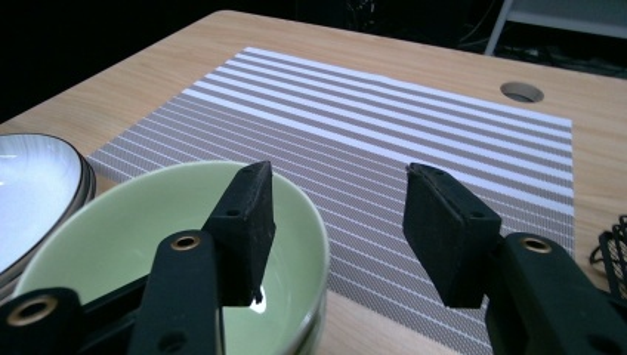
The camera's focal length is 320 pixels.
<question>Depth estimate for the green bowl near (150,228), please.</question>
<answer>20.2 cm</answer>
<question>Guess how far the spot at (108,76) is from the lens.</question>
<answer>45.9 cm</answer>
<question>Going by depth from the camera, is the spot at (368,326) the nearer one relative to the spot at (370,65)?</question>
<answer>yes</answer>
<question>For this image, determine the depth of the spot at (55,216).</question>
<answer>26.8 cm</answer>
<question>Which has the larger distance to the camera, the spot at (558,188) or the spot at (215,172)?</question>
<answer>the spot at (558,188)</answer>
